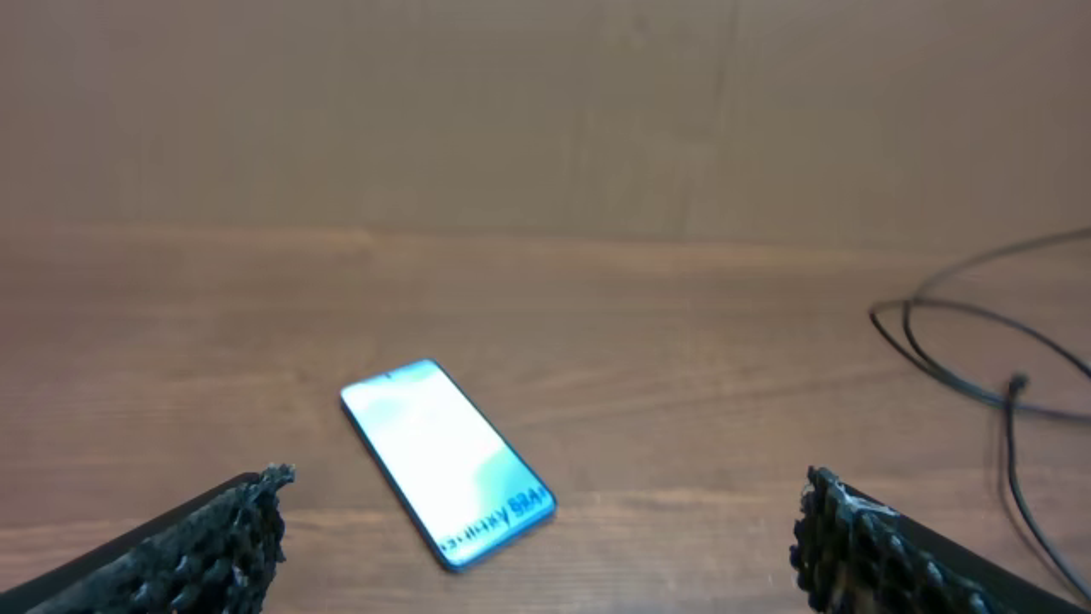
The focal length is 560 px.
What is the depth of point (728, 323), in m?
0.534
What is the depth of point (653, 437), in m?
0.391
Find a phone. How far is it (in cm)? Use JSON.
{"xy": [474, 497], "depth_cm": 32.2}
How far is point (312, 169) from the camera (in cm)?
57.9
